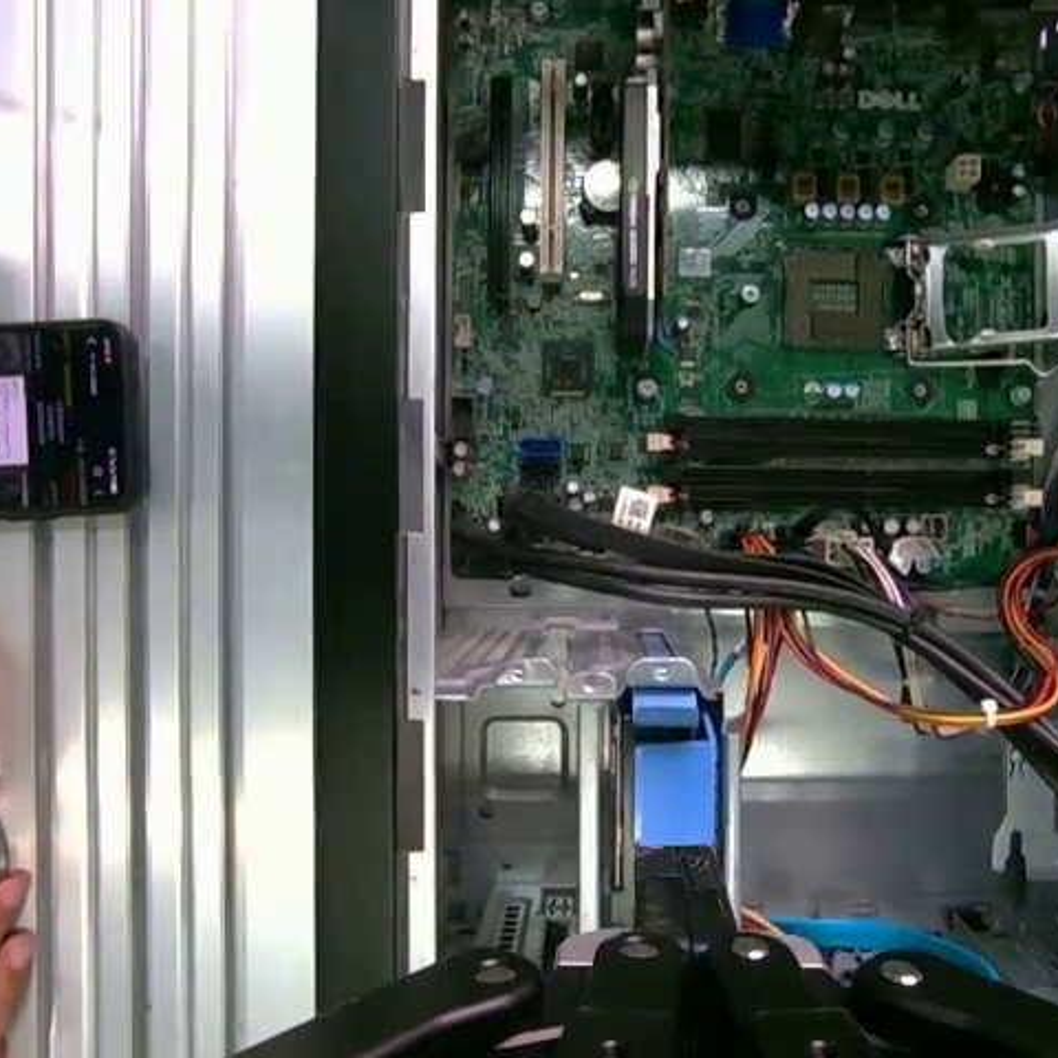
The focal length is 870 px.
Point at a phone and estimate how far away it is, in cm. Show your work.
Position in the image: (31, 422)
Edge pixels: (35, 322), (35, 519)
Size in pixels = 519 - 322 = 197 px
Real size ≈ 8.0 cm
Distance = focal length * real size / size in pixels = 870 * 8.0 / 197 = 35.3 cm
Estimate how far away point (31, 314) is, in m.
0.365
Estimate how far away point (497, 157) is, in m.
0.351
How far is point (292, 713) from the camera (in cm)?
37.2
